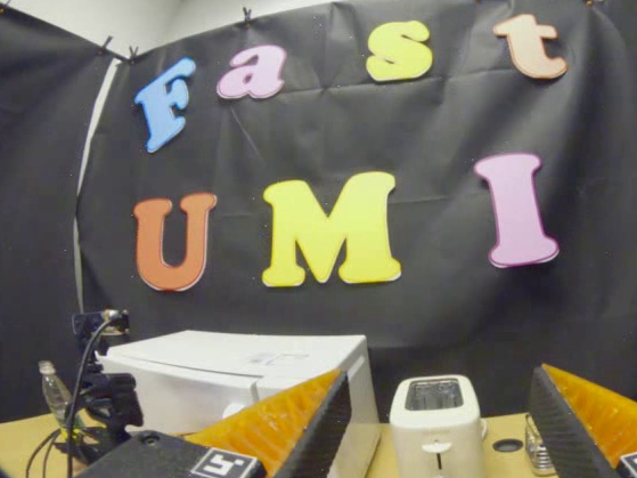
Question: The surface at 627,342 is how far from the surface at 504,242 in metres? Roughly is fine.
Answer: Approx. 0.44 metres

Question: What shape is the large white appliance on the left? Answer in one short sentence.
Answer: It is shaped like a rectangular box.

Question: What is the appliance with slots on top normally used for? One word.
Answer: Toasting

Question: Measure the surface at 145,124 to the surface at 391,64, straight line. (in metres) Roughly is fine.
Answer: Approx. 0.84 metres

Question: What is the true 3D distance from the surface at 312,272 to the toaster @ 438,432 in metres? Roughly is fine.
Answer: Approx. 0.57 metres

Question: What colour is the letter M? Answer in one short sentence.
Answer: The letter M is yellow.

